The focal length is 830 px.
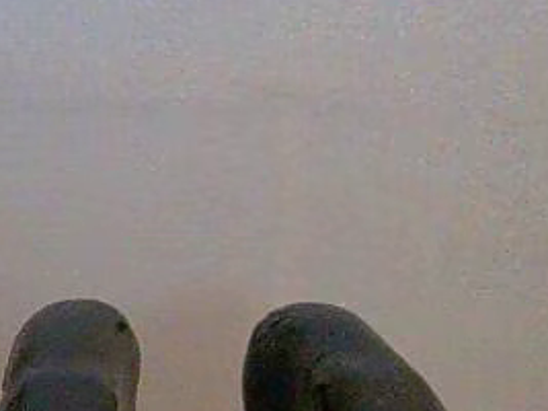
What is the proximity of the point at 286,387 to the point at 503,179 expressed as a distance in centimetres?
36.4

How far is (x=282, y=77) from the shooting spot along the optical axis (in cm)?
41.9

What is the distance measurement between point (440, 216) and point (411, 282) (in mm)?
41

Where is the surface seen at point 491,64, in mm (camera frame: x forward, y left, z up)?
(409, -96, 62)

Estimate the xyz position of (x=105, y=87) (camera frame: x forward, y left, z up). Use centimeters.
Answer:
(43.0, 8.7, 6.0)

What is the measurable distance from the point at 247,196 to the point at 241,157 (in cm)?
2.2

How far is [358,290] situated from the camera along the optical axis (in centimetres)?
47.1

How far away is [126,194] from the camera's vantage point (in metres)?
0.457

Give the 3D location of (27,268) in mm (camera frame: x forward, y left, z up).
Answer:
(487, 147, -37)

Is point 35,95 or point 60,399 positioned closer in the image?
point 60,399

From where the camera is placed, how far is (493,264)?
457 mm

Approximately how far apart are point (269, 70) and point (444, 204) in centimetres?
11.1

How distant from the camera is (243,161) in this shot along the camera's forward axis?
44.2 cm

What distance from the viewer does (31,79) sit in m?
0.431

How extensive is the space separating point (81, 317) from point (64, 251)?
40.1 centimetres

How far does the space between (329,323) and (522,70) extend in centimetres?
34.2

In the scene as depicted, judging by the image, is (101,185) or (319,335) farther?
(101,185)

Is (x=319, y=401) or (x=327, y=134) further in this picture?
(x=327, y=134)

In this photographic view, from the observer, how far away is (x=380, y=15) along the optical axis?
40.2 centimetres

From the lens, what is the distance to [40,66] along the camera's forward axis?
1.403ft

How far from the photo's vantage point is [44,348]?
80 millimetres
